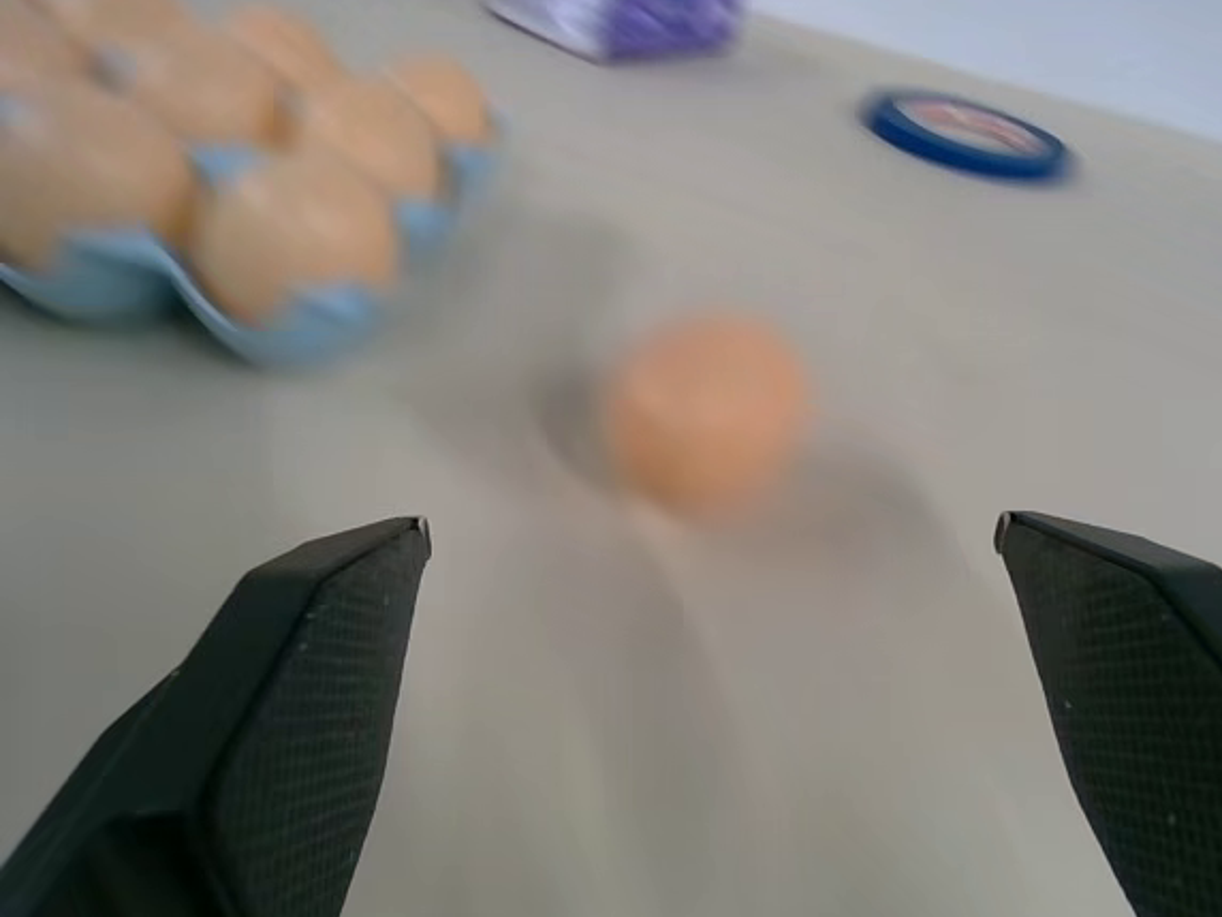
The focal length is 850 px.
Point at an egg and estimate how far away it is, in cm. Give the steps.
Location: (302, 225)
Edge pixels: (190, 260), (389, 208)
Size in the image = √((389 − 190)² + (260 − 208)²) = 206 px
Actual size ≈ 4.4 cm
Depth = focal length × actual size ÷ size in the image = 850 × 4.4 ÷ 206 = 18.2 cm
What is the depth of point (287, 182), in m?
0.179
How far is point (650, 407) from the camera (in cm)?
15.8
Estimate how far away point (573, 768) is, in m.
0.128
